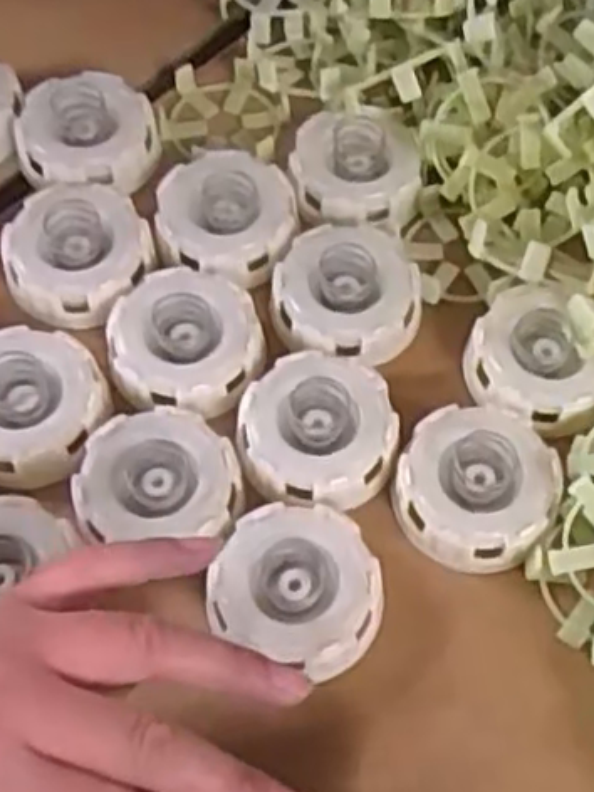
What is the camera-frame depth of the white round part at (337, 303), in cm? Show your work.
Edges: (270, 294), (421, 294)
Actual size parallel to the image plane: about 6.2 cm
Size in pixels = 421 - 270 = 151 px
Focal length: about 1030 px
Depth = focal length * actual size / size in pixels = 1030 * 6.2 / 151 = 42.3 cm
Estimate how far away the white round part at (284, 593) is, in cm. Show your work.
Edges: (317, 505), (317, 684)
Actual size parallel to the image plane: about 6.4 cm
Size in pixels = 684 - 505 = 179 px
Depth = focal length * actual size / size in pixels = 1030 * 6.4 / 179 = 36.8 cm
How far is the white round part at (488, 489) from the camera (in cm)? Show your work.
Edges: (391, 489), (563, 489)
Actual size parallel to the image plane: about 6.4 cm
Size in pixels = 563 - 391 = 172 px
Depth = focal length * actual size / size in pixels = 1030 * 6.4 / 172 = 38.3 cm
